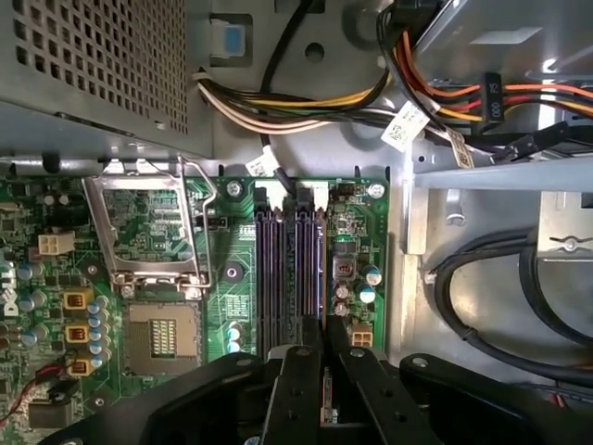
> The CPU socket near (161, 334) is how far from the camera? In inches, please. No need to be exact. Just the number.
8
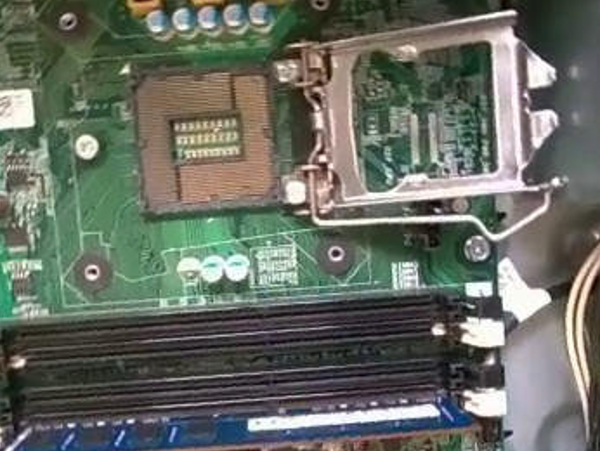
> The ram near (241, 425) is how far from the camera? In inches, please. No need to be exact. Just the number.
8
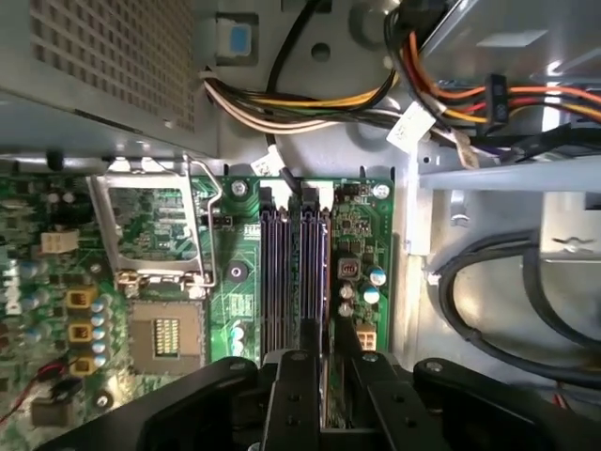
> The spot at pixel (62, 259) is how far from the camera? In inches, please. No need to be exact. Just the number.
8
